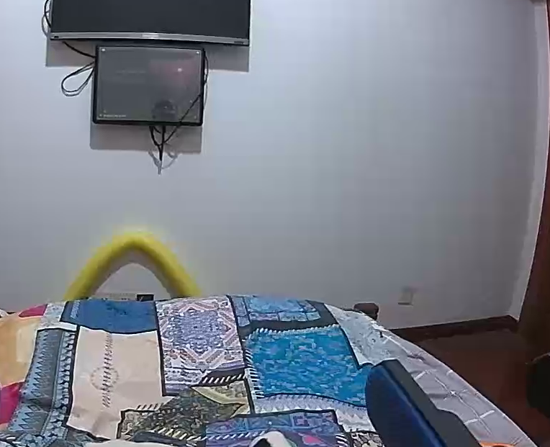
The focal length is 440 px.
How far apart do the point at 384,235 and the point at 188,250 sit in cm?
88.8

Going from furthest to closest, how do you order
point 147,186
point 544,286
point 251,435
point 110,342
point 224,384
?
1. point 544,286
2. point 147,186
3. point 110,342
4. point 224,384
5. point 251,435

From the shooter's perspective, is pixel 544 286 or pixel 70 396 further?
pixel 544 286

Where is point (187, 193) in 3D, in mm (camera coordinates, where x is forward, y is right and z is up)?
(1666, -333, 114)

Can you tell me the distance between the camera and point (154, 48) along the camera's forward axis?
4.728 ft

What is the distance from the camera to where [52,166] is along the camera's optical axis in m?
1.483

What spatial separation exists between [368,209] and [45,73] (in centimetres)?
143.3

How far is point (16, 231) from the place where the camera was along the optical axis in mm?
1484

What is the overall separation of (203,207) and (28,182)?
0.686 metres

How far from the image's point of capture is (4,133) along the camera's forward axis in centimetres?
139.9

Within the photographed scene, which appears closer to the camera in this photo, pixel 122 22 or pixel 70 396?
pixel 70 396

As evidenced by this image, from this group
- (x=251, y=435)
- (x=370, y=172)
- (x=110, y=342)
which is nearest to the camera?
(x=251, y=435)

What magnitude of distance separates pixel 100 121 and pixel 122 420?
111.8 centimetres

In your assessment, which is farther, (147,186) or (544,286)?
(544,286)

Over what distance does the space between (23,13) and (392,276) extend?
6.389 feet

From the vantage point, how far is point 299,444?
1.733ft

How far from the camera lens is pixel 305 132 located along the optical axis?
1.763 metres

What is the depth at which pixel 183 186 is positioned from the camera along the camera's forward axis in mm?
1655

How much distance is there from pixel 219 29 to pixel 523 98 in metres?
1.717

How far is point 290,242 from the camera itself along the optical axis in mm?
1842

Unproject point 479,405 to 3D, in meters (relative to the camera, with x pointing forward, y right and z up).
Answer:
(0.761, 0.424, -0.347)

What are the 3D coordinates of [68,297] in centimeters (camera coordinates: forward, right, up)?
(158.1, -80.5, -29.3)

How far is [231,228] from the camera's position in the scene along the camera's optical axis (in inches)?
68.89
